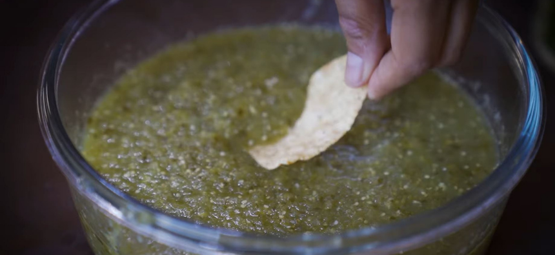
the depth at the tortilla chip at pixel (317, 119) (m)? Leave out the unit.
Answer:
0.383
